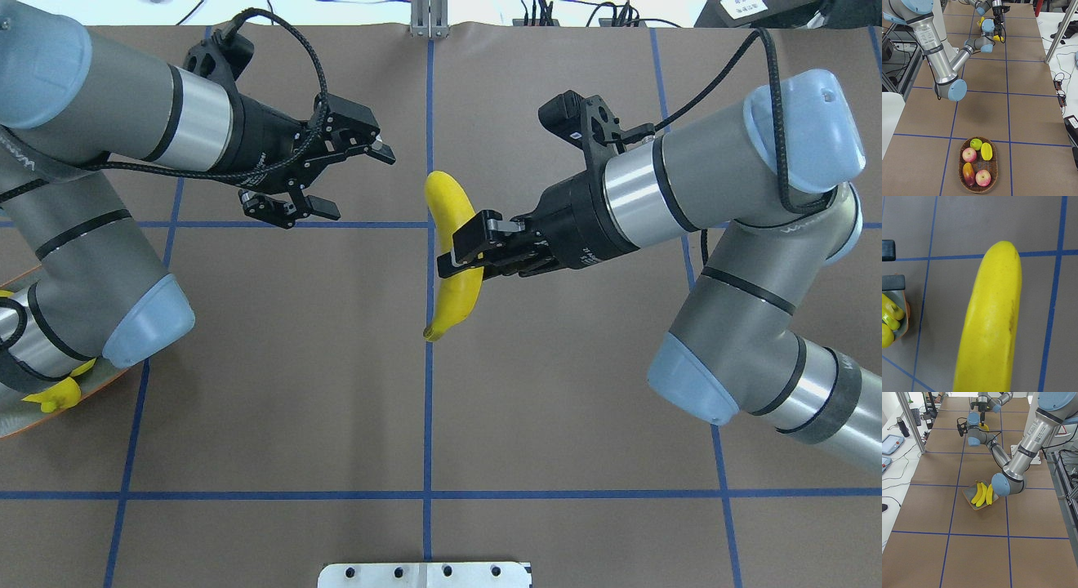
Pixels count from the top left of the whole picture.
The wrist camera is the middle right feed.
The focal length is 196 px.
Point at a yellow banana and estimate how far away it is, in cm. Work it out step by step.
Pixel: (990, 330)
Opposite edges: (965, 317), (1017, 324)
Apparent size = √((1017 − 965)² + (324 − 317)²) = 52 px
True size ≈ 3.9 cm
Distance = focal length × true size / apparent size = 196 × 3.9 / 52 = 14.7 cm
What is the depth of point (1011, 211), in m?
0.447
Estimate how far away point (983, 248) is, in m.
0.495
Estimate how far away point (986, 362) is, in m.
0.130
